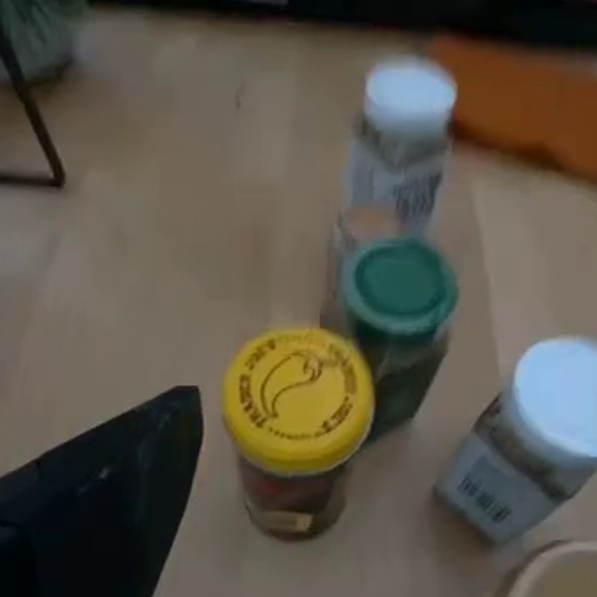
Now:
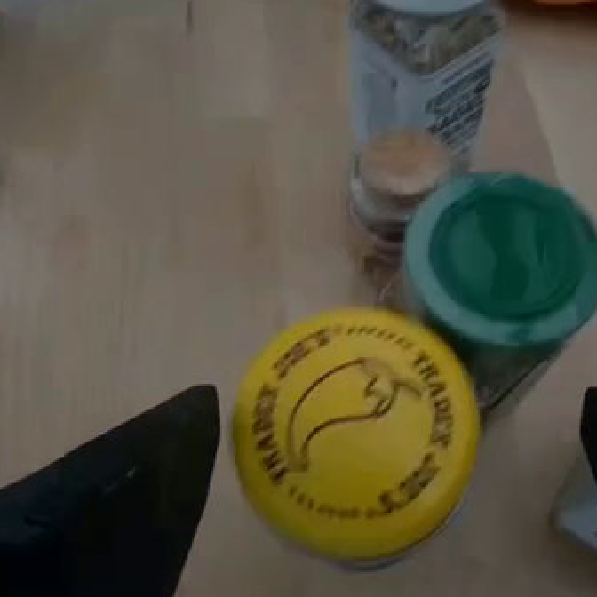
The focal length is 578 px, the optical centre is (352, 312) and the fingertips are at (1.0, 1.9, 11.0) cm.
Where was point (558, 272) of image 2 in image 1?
[427, 296]
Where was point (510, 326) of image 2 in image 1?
[395, 322]
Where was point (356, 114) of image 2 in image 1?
[346, 190]
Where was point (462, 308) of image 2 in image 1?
[370, 310]
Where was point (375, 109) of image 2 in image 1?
[359, 188]
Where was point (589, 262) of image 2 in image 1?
[448, 292]
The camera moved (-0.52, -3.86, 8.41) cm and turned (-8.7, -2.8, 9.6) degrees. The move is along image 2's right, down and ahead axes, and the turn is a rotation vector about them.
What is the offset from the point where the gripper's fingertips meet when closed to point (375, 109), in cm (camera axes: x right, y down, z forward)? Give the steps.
Match in image 1: (359, 188)
Lens distortion: small
With the camera's turn undone = (359, 188) rotated by (8.7, 2.8, -9.6) degrees = (359, 91)
Shift in y = 91 − 109 = -18 px
Pixels from centre = 91 − 312 = -221 px
Depth = (focal length × move down − pixels from centre × move ahead) ÷ shift = (578 × (-3.86) − (-221) × 8.41) ÷ (-18) = (-2231.08 − (-1858.61)) ÷ (-18) = -372.47 ÷ (-18) = 20.7 cm
Right of the camera = (x − centre x) × depth ÷ focal length = (375 − 352) × 20.7 ÷ 578 = 0.8 cm
Down from the camera = (y − centre y) × depth ÷ focal length = (109 − 312) × 20.7 ÷ 578 = -7.3 cm
From the fingertips = (right, down, depth) − fingertips = (0.8, -7.3, 20.7) − (1.0, 1.9, 11.0) = (-0.2, -9.2, 9.7) cm
Between the fingers? no
